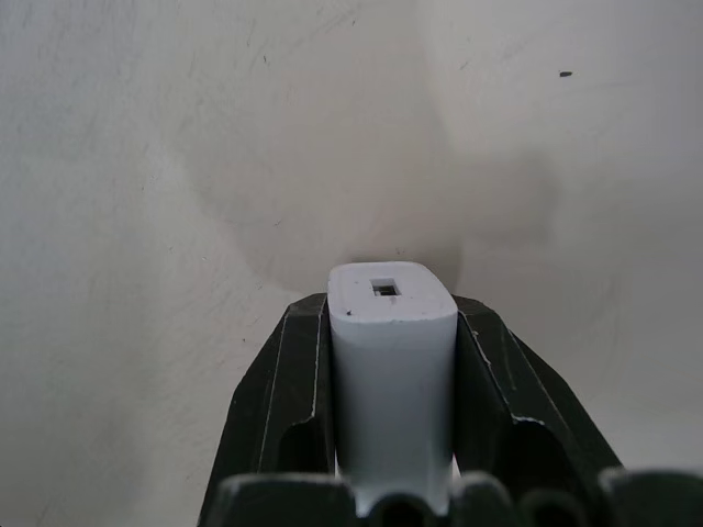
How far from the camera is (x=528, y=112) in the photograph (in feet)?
0.317

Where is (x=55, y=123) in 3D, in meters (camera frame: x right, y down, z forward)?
(-0.071, -0.034, 0.106)

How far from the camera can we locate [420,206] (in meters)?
0.103

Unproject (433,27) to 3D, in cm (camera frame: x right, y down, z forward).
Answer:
(1.9, -5.1, 9.3)

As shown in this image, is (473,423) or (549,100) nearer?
(473,423)

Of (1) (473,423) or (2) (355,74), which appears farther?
(2) (355,74)

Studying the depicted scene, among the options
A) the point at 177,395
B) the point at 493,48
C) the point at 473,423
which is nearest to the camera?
the point at 473,423

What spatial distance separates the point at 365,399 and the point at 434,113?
6.4cm

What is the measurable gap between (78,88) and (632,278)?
14.3cm

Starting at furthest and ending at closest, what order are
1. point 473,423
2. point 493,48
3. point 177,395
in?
point 177,395
point 493,48
point 473,423

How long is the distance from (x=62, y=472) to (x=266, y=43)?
14.5 centimetres

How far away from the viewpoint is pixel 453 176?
101mm

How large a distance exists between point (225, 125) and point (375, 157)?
1.42 inches

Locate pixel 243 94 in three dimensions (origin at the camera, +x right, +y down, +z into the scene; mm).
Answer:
(-24, -39, 100)

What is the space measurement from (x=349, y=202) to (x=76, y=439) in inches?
4.51

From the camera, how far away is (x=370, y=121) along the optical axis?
0.099m

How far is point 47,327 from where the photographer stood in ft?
0.402

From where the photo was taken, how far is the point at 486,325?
7.6 centimetres

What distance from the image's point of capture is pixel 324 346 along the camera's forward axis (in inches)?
2.86

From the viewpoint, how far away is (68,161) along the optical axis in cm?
10.8

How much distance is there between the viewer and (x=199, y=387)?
0.410 feet

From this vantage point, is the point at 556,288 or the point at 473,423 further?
the point at 556,288
